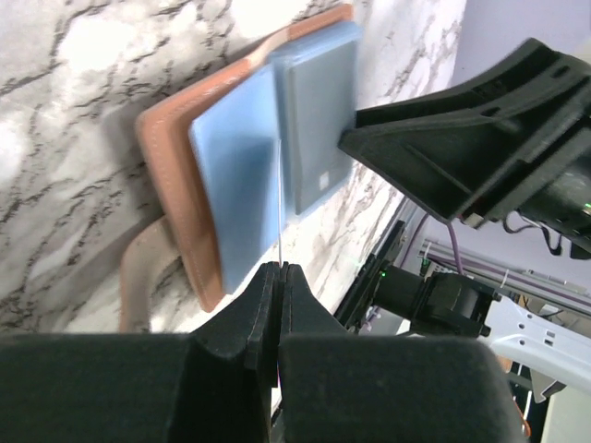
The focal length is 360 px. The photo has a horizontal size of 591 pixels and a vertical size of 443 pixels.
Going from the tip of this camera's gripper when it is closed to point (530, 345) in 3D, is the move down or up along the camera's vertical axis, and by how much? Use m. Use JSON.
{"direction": "down", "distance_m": 0.115}

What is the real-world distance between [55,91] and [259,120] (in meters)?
0.076

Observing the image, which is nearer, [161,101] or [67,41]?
[67,41]

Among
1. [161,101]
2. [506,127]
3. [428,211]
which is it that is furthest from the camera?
[428,211]

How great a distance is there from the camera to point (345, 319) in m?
0.445

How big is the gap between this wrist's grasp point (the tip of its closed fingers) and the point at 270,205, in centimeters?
4.8

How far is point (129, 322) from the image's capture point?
132 mm

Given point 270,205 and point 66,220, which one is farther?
point 270,205

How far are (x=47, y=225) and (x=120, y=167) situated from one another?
0.096ft

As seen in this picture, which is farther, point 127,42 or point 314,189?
point 314,189

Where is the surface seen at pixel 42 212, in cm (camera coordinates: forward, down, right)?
(10.7, -0.4, -7.7)

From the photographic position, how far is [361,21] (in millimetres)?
235

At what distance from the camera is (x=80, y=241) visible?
12.1cm

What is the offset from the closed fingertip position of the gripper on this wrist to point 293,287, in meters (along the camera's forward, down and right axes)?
(-0.038, 0.000, 0.005)

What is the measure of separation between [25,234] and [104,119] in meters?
0.042

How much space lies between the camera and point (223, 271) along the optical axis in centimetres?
16.9

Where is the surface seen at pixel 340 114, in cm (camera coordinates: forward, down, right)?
(20.5, -6.3, 2.4)

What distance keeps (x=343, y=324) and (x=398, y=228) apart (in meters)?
0.181

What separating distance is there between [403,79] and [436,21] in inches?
3.57

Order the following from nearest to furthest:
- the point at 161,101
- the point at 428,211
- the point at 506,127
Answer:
the point at 161,101, the point at 506,127, the point at 428,211

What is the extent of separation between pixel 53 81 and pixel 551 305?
91.6 cm

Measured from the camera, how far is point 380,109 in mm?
231

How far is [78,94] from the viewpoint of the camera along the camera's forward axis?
4.11 inches

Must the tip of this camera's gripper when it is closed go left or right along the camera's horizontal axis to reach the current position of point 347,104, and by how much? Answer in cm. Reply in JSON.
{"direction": "right", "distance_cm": 3.5}

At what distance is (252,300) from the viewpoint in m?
0.100

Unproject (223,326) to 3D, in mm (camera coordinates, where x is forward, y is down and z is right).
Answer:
(81, 23, -17)

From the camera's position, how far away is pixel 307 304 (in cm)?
9.7
